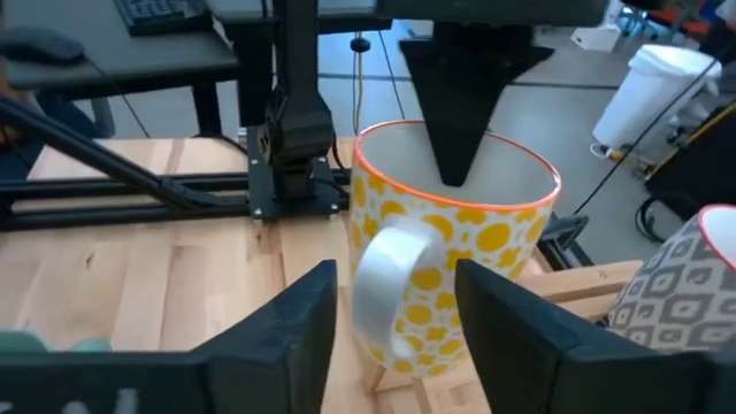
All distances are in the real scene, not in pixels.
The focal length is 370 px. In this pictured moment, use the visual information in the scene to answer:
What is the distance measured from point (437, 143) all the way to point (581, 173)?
2.33 m

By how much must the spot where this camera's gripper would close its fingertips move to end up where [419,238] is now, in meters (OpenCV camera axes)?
(0.008, -0.009, 0.020)

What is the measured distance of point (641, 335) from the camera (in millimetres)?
269

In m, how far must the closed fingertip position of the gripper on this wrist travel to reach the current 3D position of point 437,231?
0.03

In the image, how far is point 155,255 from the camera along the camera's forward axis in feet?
1.54

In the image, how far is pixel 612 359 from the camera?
0.160 feet

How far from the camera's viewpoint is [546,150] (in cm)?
227.5

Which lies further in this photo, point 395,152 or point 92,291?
point 92,291

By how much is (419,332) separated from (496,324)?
3.15 inches

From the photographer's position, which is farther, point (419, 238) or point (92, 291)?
point (92, 291)

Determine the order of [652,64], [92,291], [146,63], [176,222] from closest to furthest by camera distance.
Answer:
[92,291], [176,222], [146,63], [652,64]

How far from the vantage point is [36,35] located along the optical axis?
59.8 centimetres

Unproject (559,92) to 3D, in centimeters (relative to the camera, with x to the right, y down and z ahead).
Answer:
(153.4, -92.7, 289.5)

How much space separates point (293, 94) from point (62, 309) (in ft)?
1.14

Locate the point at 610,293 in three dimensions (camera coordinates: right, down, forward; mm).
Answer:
(212, 72, 317)

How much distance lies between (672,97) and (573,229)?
226.0 centimetres

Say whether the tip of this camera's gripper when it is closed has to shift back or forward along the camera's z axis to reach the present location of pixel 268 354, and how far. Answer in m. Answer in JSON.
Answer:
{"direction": "back", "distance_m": 0.053}

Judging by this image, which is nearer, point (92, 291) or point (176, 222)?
point (92, 291)

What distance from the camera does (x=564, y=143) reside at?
236.2 centimetres

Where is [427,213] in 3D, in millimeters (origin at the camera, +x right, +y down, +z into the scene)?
(22, 1, 129)

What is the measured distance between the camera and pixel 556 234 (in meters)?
0.57

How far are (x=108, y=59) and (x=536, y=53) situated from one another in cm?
74.0

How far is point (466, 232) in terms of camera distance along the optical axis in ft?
0.42

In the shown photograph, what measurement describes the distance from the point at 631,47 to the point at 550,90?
1.73 m

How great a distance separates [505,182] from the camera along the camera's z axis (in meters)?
0.18

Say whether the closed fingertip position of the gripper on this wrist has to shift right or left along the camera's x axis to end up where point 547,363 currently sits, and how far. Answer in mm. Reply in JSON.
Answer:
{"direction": "right", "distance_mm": 20}

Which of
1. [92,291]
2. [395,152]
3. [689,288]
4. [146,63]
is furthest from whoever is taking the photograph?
[146,63]
